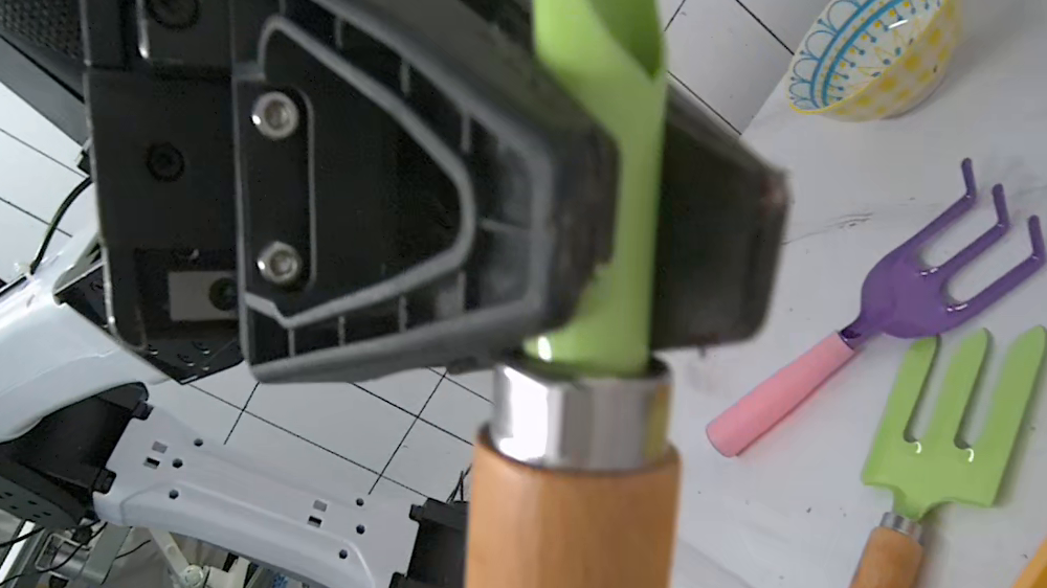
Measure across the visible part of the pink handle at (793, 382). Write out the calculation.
Real size ≈ 10.2 cm
Opposite edges: (714, 446), (844, 342)
Size in pixels = √((844 − 714)² + (446 − 342)²) = 166 px
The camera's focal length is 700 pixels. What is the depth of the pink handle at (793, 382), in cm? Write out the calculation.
Depth = focal length × real size ÷ size in pixels = 700 × 10.2 ÷ 166 = 43.0 cm
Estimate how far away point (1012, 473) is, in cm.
32.2
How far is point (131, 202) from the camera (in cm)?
12.2
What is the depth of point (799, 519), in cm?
41.1
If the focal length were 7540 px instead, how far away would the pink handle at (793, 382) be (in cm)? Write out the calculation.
Depth = focal length × real size ÷ size in pixels = 7540 × 10.2 ÷ 166 = 463.3 cm
